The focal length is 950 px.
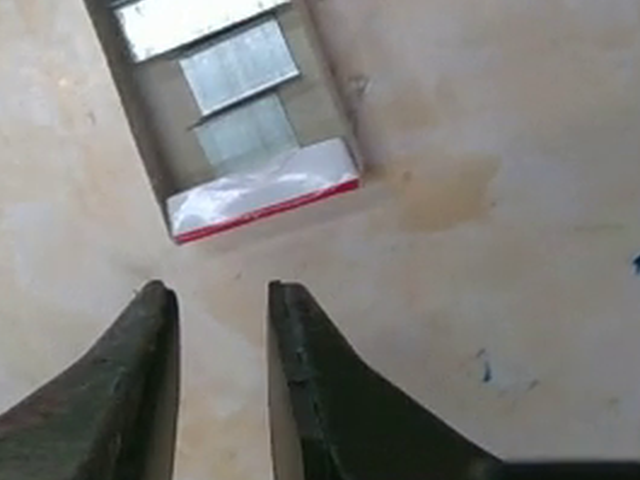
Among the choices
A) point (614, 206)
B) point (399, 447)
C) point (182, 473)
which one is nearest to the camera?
point (399, 447)

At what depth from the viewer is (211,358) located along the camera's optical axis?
0.622 ft

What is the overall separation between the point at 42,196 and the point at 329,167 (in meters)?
0.058

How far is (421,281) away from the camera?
181 millimetres

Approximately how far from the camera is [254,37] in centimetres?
17.5

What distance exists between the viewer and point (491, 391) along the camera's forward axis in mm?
184

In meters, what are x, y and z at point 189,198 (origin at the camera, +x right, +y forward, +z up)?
(-0.025, 0.182, 0.008)

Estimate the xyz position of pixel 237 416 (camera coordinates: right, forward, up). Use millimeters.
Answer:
(-17, 192, -35)

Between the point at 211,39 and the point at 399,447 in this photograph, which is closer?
the point at 399,447

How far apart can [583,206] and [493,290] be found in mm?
22

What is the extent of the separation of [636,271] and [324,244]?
0.057 m

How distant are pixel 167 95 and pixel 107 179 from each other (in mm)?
21

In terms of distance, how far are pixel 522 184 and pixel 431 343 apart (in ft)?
0.114

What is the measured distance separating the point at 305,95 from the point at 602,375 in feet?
0.248

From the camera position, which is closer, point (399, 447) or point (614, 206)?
point (399, 447)

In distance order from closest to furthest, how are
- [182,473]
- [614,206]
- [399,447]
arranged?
[399,447]
[614,206]
[182,473]

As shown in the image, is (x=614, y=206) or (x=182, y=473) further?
(x=182, y=473)

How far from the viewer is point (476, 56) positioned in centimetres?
17.1

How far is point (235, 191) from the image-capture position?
18.1 cm

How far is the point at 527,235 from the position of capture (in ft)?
0.581

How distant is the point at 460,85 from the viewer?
0.567ft

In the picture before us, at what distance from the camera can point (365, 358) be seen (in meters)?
0.186

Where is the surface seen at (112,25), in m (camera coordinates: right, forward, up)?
(-0.040, 0.176, 0.041)
